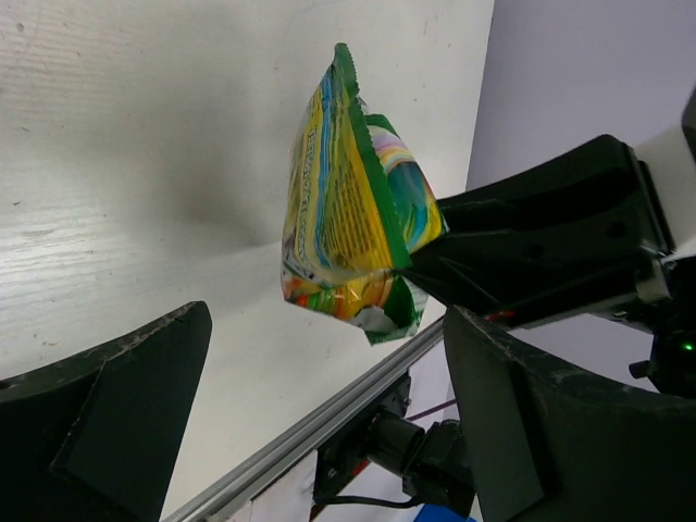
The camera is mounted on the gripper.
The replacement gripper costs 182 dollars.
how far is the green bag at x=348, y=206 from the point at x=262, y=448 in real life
approx. 290 mm

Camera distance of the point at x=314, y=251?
approx. 164 mm

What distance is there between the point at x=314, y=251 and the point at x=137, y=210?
approx. 114 mm

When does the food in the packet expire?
I can't tell that from the photo.

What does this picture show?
A black robot gripper holds a shiny green and yellow packet above a pale, worn tabletop, with the dark jaws of another gripper in the foreground.

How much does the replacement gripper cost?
182 dollars

